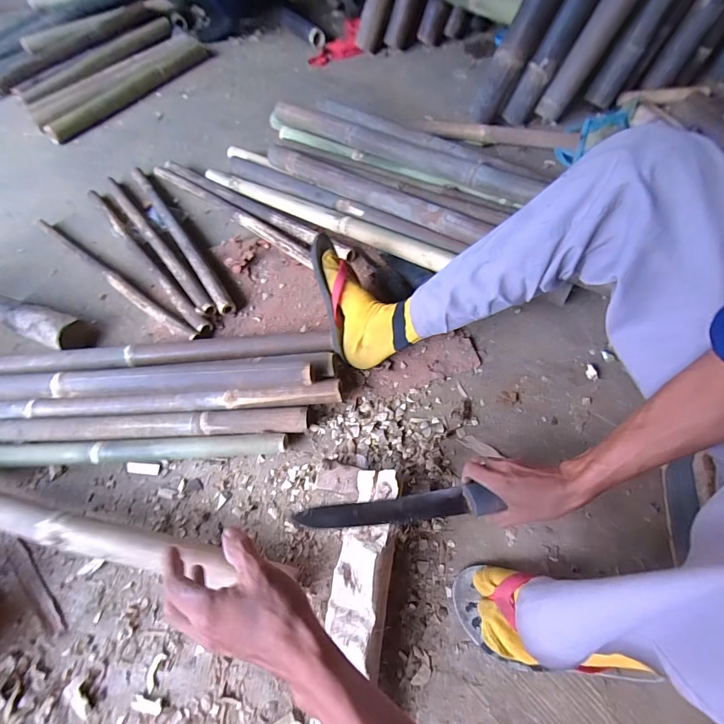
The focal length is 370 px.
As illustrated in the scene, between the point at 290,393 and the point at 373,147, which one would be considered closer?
the point at 290,393

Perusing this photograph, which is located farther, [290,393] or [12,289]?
[12,289]

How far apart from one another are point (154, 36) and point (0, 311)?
1.358 m

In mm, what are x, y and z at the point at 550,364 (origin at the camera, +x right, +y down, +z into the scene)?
(319, 4, 627)

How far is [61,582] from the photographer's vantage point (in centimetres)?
51.2

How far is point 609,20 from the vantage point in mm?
744

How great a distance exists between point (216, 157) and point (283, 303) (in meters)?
0.602

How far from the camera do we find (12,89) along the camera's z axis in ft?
4.170

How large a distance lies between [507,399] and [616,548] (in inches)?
9.35

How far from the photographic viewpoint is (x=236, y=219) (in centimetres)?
86.2

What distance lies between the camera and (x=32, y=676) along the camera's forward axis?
1.492ft

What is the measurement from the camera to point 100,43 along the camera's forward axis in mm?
1377

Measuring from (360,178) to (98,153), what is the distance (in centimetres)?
83.6

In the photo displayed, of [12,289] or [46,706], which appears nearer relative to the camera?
[46,706]

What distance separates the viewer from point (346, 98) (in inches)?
44.37

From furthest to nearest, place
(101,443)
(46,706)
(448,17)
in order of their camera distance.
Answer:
(448,17) > (101,443) > (46,706)

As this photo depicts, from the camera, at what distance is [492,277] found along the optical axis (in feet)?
1.530

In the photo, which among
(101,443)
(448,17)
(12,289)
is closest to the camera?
(101,443)

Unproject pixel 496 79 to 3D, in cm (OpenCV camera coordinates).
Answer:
(30.4, -63.9, 83.9)

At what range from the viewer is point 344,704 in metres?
0.231

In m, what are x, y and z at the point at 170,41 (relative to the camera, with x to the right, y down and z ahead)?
(-0.730, -1.222, 1.412)

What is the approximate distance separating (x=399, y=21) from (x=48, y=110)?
1.100 m

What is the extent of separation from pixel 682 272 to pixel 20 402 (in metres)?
0.924
